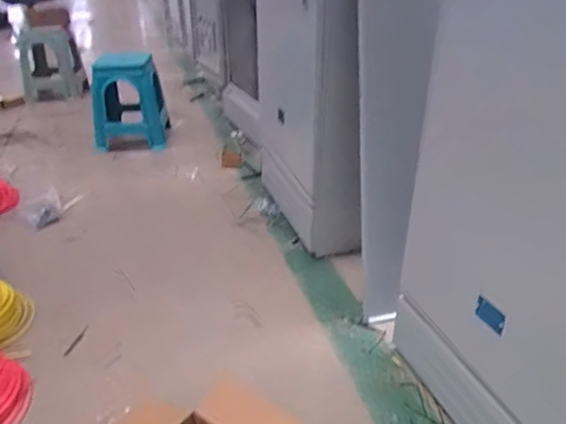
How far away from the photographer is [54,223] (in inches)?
67.92

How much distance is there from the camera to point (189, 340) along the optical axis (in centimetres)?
136.5

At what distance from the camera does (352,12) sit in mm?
1277

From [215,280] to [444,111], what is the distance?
2.748ft

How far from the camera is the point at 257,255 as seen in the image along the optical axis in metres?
1.59

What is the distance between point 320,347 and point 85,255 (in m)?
0.88

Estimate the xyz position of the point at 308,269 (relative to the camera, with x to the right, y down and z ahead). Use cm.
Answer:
(8.2, 18.3, 156.0)

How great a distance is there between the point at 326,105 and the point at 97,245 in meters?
0.92

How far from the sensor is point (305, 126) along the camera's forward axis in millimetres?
1622

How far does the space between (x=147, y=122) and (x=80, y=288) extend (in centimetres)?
112.6

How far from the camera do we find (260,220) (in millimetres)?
1796

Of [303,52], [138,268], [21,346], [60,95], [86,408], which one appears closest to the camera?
[86,408]

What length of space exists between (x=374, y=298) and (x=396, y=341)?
14.1cm

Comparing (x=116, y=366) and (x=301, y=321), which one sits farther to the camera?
(x=301, y=321)

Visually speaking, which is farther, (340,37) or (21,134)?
(21,134)

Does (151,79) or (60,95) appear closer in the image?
(151,79)

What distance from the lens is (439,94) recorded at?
102.9 centimetres

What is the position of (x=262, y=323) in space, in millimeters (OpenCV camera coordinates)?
(-57, 313, 1367)

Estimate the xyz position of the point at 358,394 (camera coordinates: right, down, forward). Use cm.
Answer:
(17.8, 43.3, 117.3)

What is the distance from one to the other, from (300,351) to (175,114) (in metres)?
1.65

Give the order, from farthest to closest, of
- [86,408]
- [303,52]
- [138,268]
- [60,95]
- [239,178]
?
[60,95], [239,178], [138,268], [303,52], [86,408]

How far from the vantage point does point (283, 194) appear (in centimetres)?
194.7

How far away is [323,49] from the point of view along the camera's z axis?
1.38 meters
